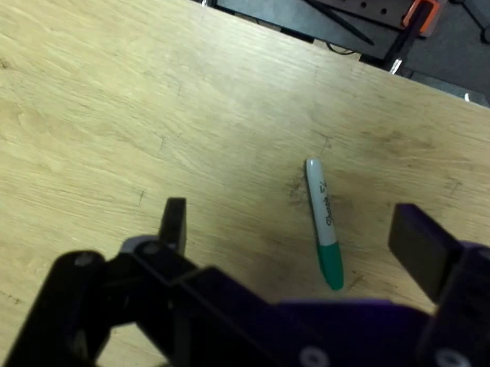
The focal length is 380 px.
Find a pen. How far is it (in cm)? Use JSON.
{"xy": [325, 232], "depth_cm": 37.1}
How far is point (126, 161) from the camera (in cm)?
40.3
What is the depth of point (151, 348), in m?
0.46
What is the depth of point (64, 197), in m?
0.42
